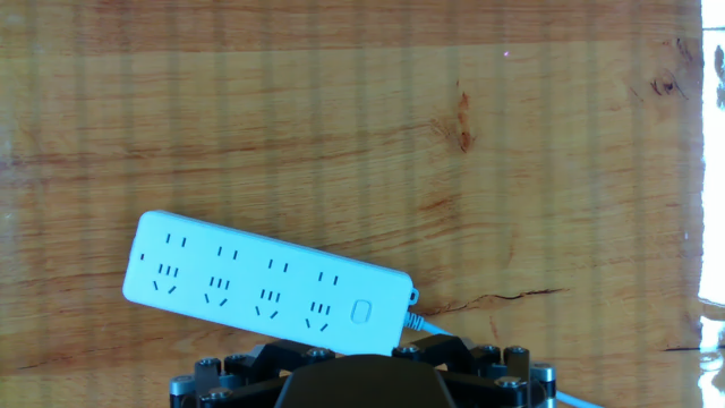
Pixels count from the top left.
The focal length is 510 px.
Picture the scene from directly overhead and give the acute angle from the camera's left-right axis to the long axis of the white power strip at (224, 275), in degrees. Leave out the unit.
14
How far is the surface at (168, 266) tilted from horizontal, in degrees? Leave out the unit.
0
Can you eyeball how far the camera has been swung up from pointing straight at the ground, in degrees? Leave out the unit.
1
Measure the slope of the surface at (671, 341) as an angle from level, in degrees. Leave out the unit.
0
